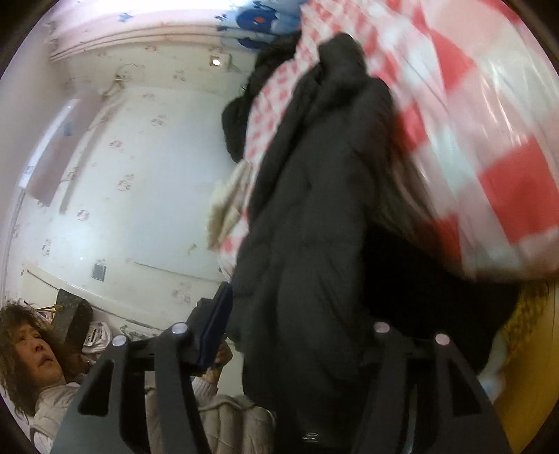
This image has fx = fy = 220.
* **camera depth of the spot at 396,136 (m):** 0.149
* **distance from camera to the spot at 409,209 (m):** 0.152
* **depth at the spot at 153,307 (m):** 0.873
